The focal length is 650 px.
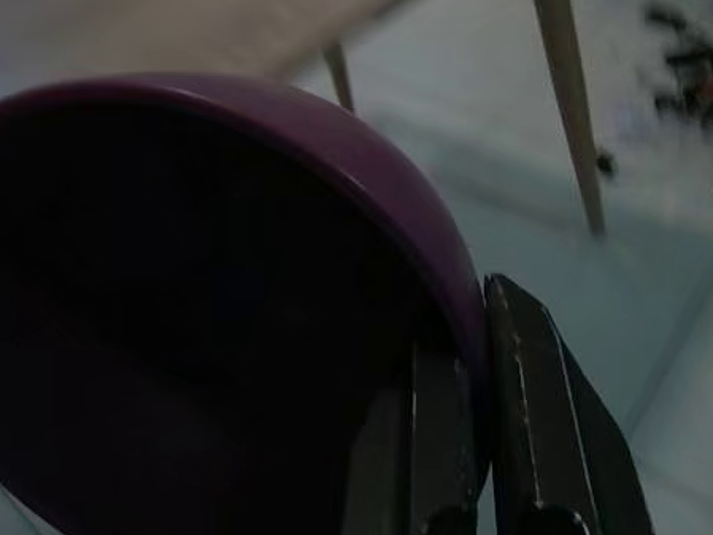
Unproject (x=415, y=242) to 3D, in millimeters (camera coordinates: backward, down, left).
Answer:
(-77, -3, -7)

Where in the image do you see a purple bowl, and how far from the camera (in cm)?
(180, 334), 15.0 cm

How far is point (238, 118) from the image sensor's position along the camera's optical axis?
0.077m

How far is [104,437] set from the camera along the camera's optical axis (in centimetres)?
13.6

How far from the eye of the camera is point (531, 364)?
0.078 meters

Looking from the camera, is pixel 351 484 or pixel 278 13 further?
pixel 278 13

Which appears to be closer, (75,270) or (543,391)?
(543,391)

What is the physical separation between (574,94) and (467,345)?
2.784 feet

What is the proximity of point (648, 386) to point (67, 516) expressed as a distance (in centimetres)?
89.7

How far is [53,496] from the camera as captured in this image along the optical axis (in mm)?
125

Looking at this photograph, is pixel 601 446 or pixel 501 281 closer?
pixel 601 446

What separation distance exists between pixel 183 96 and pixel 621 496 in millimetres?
66

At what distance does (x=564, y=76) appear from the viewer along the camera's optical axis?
82.7 centimetres

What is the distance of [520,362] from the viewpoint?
78 millimetres

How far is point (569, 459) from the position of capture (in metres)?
0.068

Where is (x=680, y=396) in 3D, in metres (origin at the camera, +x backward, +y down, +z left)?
(-0.865, 0.177, -0.443)

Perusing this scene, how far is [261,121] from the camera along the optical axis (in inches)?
3.02
